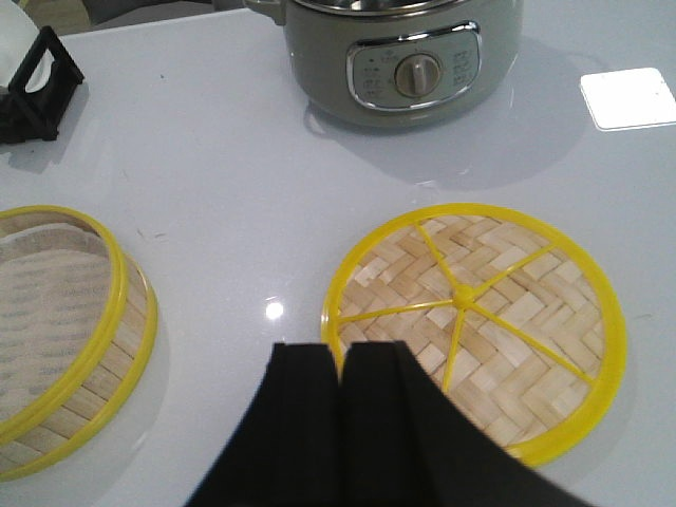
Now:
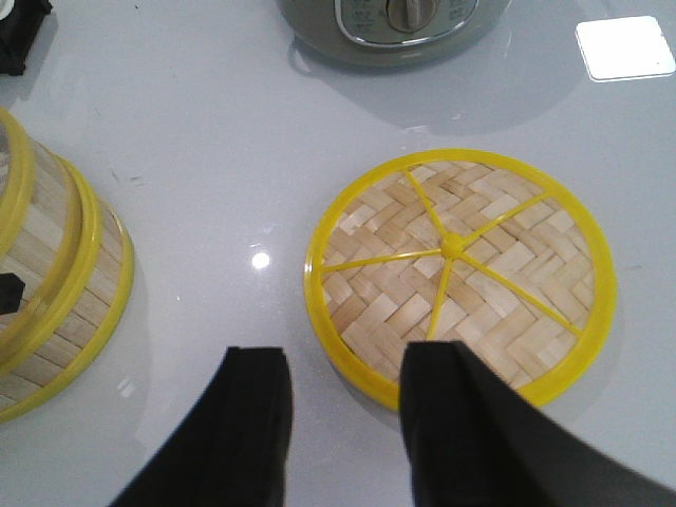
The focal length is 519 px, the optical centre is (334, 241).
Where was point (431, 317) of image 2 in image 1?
[445, 367]
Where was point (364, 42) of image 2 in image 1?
[375, 107]
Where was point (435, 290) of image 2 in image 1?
[449, 340]
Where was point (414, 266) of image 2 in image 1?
[427, 317]
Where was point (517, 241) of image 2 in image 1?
[526, 291]
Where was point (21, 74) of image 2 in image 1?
[54, 139]
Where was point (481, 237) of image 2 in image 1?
[491, 287]
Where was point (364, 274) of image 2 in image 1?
[379, 324]
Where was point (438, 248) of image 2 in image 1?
[450, 299]
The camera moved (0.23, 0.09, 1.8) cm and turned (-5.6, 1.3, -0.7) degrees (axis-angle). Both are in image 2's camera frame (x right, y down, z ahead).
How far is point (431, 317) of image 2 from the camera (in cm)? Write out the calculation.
Match in image 1: (445, 367)
Lens distortion: small
Corrected for the turn = (445, 367) rotated by (5.6, -1.3, 0.7) degrees = (430, 315)
Disparity in y = 315 − 317 = -2 px, too small to triangulate
Depth ≈ 34.6 cm
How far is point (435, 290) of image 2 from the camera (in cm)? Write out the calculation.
Match in image 1: (449, 340)
Lens distortion: small
Corrected for the turn = (449, 340) rotated by (5.6, -1.3, 0.7) degrees = (434, 289)
Disparity in x = 434 − 435 = -1 px, too small to triangulate
Depth ≈ 35.3 cm
